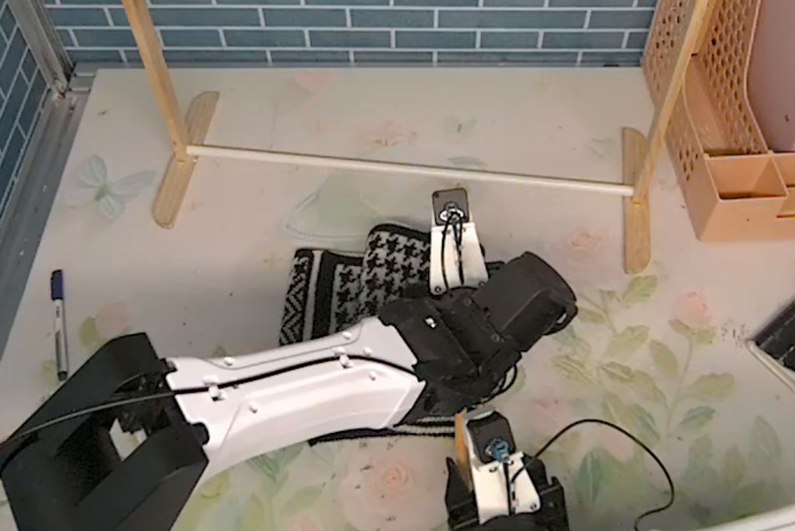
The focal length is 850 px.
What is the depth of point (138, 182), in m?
1.105
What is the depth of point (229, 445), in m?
0.473
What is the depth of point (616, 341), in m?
0.966
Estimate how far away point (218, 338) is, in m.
0.965
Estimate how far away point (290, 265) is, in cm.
101.4
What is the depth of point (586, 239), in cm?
105.1
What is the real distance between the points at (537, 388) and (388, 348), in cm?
39.0
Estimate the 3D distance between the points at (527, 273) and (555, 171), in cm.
50.9
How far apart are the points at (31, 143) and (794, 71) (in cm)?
101.6
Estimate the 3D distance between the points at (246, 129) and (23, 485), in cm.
72.5
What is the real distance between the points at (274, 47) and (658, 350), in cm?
68.3
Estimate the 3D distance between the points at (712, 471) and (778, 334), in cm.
17.8
